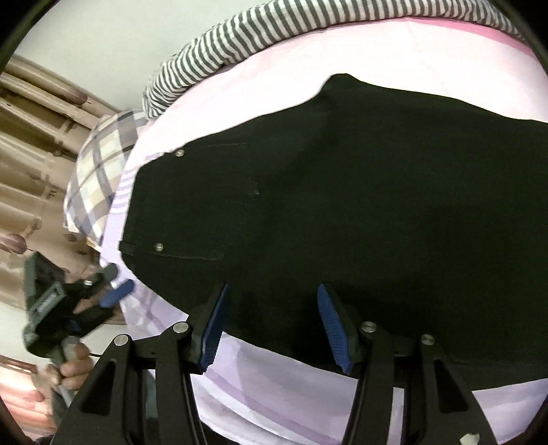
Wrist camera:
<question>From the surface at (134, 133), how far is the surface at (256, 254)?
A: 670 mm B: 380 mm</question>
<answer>A: 670 mm</answer>
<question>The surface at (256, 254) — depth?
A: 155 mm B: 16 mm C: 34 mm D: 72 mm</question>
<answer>A: 155 mm</answer>
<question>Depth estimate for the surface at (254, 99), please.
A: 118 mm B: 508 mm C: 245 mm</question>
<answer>C: 245 mm</answer>
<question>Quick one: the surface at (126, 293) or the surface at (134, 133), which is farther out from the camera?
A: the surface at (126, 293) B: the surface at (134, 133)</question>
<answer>B: the surface at (134, 133)</answer>
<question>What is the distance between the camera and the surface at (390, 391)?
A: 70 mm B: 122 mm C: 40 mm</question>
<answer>C: 40 mm</answer>
